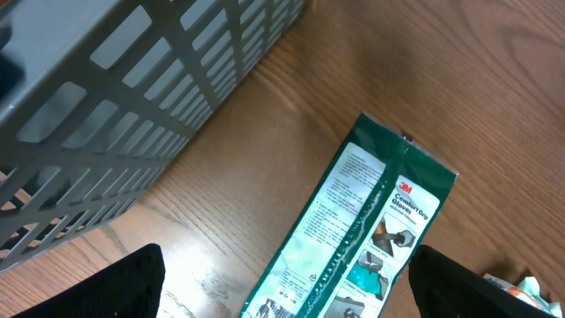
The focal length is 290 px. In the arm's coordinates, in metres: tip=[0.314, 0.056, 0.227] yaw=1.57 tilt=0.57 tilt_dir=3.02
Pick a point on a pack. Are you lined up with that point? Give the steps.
Pack: at (340, 260)
Where the gripper would land: (267, 211)
Error right in the picture ≈ 0.082 m
Error up in the picture ≈ -0.052 m
Picture right, in the arm's axes = (cos(yaw), sin(yaw)) = (cos(1.57), sin(1.57)) = (0.001, 1.000)
Picture up, in the arm's axes = (-sin(yaw), cos(yaw)) = (-1.000, 0.001)
Move = error right × picture right + error up × picture up = 0.082 × (0.001, 1.000) + (-0.052) × (-1.000, 0.001) = (0.052, 0.082) m
Target = tip + move = (0.314, 0.056) + (0.052, 0.082) = (0.366, 0.138) m
Length of the move = √(0.052² + 0.082²) = 0.097 m
Lined up (within 0.02 m)? 0.097 ≥ 0.02, so no
